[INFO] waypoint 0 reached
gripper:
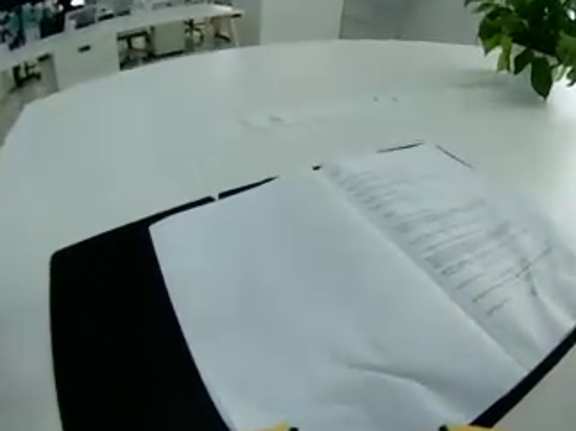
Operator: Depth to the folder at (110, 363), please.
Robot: About 23.5 cm.
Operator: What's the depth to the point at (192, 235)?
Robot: About 34.3 cm.
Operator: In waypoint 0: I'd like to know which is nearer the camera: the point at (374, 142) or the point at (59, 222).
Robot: The point at (59, 222).
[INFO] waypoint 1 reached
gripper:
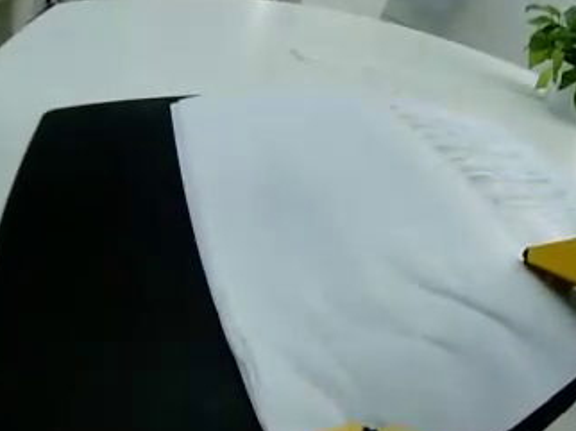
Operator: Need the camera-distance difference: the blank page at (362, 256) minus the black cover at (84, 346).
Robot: About 5.7 cm.
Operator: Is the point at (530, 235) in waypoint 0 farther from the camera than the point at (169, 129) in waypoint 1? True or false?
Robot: True.
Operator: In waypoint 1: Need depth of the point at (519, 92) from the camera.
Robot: About 73.9 cm.
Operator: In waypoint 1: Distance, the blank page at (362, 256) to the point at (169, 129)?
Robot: About 16.7 cm.
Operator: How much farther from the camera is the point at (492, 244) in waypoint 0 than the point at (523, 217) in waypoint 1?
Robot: 7.3 cm.
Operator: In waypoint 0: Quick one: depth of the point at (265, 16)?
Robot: About 259.0 cm.
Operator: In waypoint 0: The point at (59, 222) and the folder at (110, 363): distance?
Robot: About 21.4 cm.
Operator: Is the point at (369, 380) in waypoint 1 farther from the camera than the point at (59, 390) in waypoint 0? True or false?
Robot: False.
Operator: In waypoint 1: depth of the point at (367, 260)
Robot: About 18.1 cm.
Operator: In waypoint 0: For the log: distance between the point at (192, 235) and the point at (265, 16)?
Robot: About 271.4 cm.
